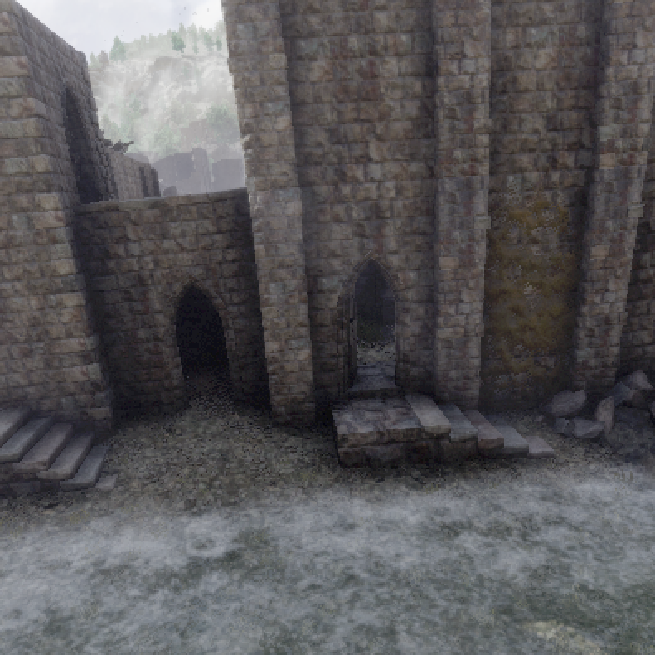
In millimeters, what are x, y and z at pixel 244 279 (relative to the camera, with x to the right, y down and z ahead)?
(-2472, -1298, 15957)

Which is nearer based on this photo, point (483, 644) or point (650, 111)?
point (483, 644)

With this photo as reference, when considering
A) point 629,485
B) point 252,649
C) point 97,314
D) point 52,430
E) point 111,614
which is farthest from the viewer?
point 97,314

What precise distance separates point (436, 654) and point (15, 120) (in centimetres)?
1502

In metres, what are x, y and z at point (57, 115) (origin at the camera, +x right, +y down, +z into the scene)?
(-7.24, -5.51, 14.91)

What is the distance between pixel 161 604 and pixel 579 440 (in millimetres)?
12050

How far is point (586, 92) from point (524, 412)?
8839mm

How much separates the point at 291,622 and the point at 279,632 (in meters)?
0.31

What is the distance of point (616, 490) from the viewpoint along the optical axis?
525 inches

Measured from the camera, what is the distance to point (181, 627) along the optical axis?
954 cm

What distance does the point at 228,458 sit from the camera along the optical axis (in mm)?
14445

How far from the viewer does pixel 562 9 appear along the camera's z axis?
14.4 m

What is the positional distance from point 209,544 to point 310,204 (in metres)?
9.12

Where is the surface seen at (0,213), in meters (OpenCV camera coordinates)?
(-8.26, -2.78, 13.71)

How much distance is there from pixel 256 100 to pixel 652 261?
12.0 m

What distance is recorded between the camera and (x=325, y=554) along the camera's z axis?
11.4 meters

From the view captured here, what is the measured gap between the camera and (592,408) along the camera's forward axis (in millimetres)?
16292

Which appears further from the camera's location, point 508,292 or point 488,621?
point 508,292

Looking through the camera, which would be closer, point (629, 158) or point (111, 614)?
point (111, 614)

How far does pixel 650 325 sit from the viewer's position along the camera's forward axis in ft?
54.5

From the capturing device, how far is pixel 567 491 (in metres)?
13.4

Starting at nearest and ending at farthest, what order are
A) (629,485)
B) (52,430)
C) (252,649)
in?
(252,649), (629,485), (52,430)

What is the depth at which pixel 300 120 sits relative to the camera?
567 inches
